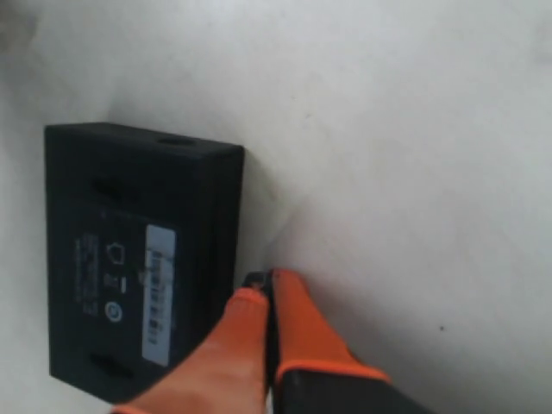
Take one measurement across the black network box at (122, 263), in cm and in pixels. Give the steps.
Physical span ~ 5.4 cm
Endpoints: (47, 263), (235, 263)
Span in the image = 235 - 47 = 188 px
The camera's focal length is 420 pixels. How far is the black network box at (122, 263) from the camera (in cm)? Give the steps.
Distance = focal length * physical span / span in the image = 420 * 5.4 / 188 = 12.1 cm
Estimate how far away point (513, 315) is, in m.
0.10
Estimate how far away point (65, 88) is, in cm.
14.3
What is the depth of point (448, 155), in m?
0.10
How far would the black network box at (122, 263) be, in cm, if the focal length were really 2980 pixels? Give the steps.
Distance = focal length * physical span / span in the image = 2980 * 5.4 / 188 = 85.6 cm
